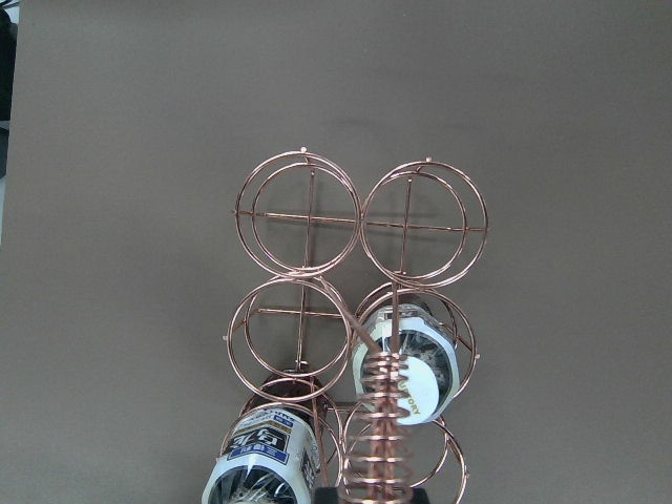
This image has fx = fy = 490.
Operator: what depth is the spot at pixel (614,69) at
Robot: about 462 mm
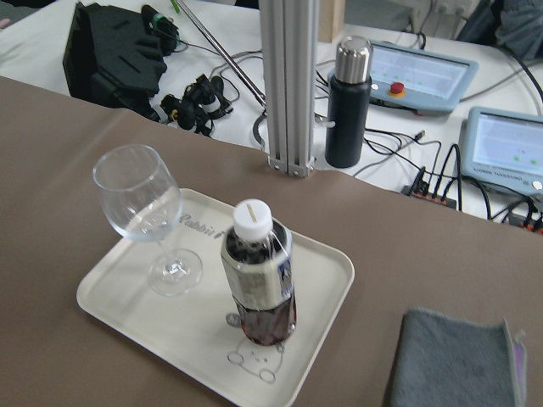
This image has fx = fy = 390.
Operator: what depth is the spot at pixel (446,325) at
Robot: about 452 mm
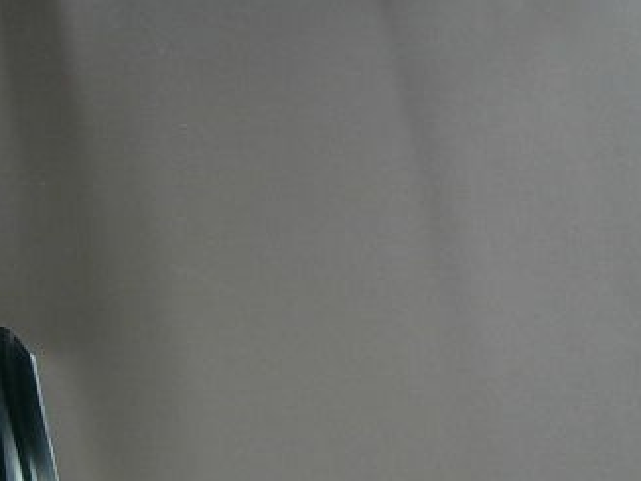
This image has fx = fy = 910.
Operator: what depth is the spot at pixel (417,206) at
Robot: about 359 mm
